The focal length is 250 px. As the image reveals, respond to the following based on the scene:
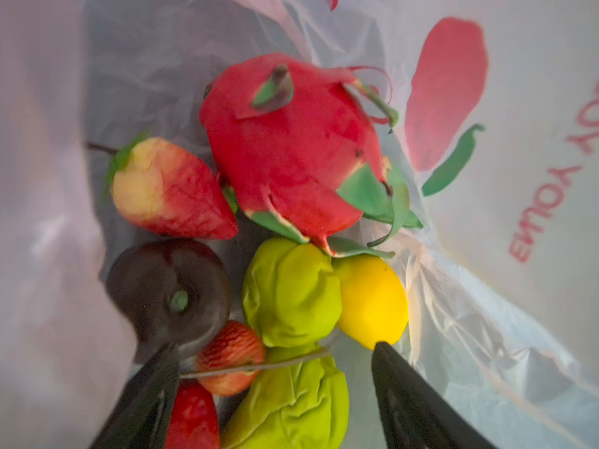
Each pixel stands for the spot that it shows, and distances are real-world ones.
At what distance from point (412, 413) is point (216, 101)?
143 mm

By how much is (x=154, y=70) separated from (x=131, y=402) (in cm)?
16.7

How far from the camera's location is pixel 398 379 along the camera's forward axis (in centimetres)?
8.2

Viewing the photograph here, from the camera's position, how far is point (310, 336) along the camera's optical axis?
0.465 ft

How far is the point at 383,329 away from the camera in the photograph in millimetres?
196

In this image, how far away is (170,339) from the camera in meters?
0.11

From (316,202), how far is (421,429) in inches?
3.57

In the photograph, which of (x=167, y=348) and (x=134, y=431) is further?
(x=167, y=348)

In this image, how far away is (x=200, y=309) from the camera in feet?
0.37

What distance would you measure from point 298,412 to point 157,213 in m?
0.13

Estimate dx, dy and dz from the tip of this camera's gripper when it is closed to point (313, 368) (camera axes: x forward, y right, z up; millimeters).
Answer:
(61, 17, -33)

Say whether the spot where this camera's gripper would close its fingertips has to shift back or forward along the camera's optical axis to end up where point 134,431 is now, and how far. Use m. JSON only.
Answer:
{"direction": "back", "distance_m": 0.033}

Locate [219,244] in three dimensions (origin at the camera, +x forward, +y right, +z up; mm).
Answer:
(169, -56, -12)

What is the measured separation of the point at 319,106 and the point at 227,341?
124 mm

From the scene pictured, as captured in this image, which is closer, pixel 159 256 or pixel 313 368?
pixel 159 256

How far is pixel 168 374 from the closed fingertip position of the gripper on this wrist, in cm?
3.7

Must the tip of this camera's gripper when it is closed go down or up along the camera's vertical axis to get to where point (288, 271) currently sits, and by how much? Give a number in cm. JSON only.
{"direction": "up", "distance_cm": 2.5}

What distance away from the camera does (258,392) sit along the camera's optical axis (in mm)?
152

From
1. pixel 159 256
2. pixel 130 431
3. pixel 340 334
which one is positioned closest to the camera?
pixel 130 431

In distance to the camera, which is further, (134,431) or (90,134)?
(90,134)

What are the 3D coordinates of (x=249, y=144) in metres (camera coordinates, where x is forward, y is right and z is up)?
(0.122, -0.025, 0.037)

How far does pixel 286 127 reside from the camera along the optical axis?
118 mm

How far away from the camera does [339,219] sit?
144 mm

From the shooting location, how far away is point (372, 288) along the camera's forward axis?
0.623 ft

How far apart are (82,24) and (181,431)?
212 mm

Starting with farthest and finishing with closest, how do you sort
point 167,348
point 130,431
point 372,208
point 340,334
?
1. point 340,334
2. point 372,208
3. point 167,348
4. point 130,431

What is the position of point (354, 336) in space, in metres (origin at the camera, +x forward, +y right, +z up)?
(0.202, 0.041, -0.080)
